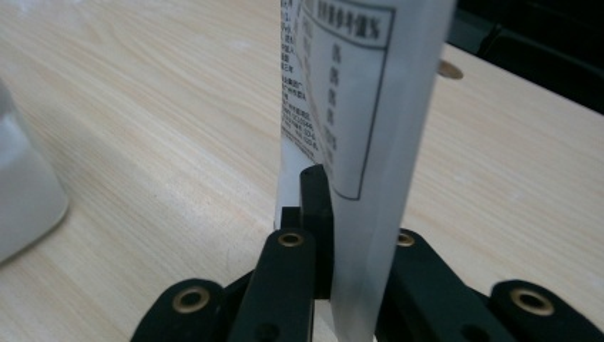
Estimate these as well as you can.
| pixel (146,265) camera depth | 15.3 centimeters |
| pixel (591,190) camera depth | 27.5 centimeters |
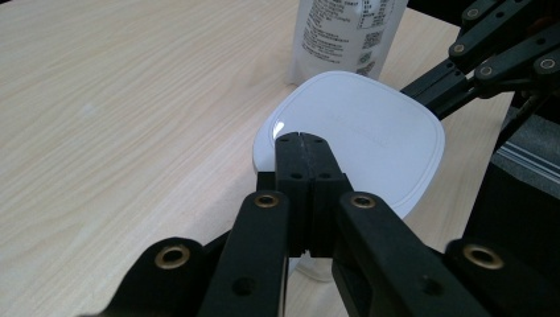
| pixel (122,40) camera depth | 35.0 centimeters |
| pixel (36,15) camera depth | 36.9 centimeters |
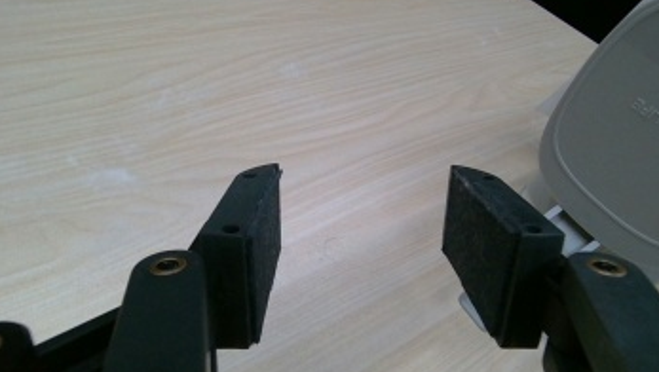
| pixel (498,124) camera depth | 36.5 centimeters |
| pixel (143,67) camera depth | 32.2 centimeters |
